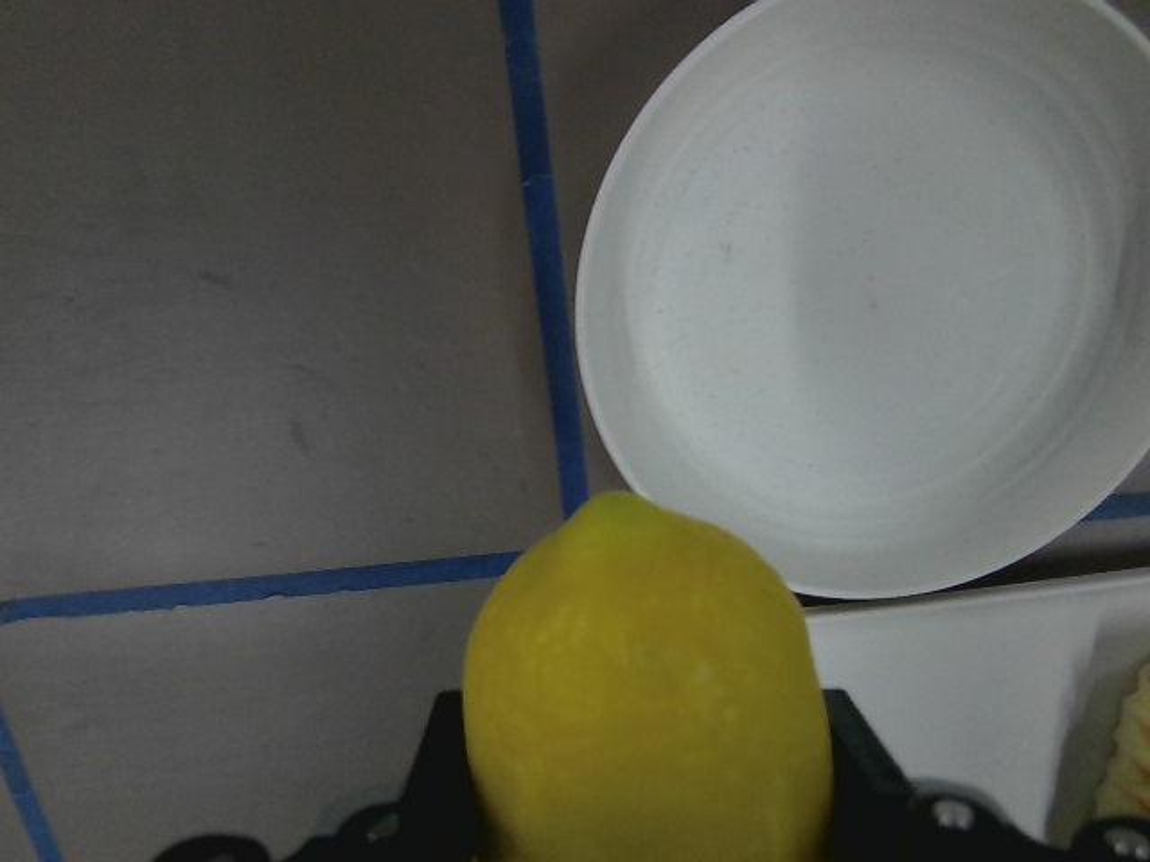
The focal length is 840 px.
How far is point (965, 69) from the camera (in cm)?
25.4
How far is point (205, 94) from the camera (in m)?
0.25
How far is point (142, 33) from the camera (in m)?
0.25
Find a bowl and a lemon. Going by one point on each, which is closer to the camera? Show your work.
Bowl: at (865, 286), depth: about 27.8 cm
Lemon: at (644, 713), depth: about 11.8 cm
Comparison: 11.8 < 27.8
Closer: lemon
